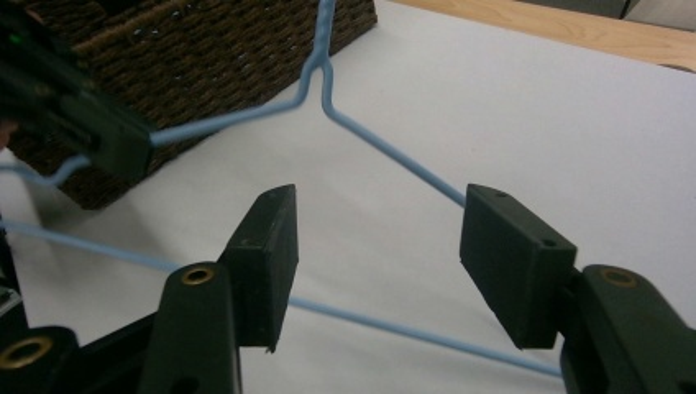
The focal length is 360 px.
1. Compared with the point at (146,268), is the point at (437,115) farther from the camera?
Yes
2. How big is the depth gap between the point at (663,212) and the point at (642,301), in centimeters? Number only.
16.1
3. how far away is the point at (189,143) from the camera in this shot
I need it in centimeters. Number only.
35.1
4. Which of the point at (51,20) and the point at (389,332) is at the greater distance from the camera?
point at (51,20)
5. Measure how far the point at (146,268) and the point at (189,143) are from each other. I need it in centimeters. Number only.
13.2
